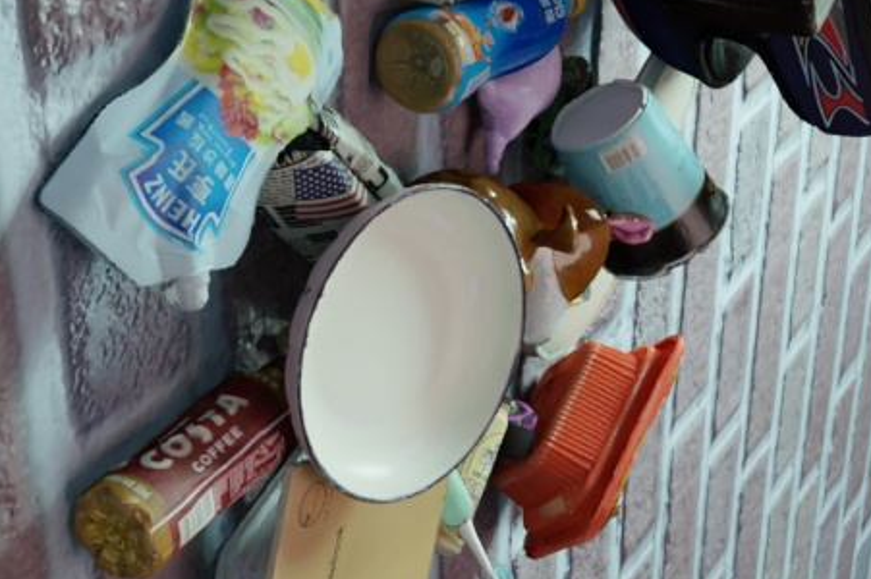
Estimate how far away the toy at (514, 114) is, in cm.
125.8
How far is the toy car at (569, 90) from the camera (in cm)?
133.2
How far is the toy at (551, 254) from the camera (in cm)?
120.7
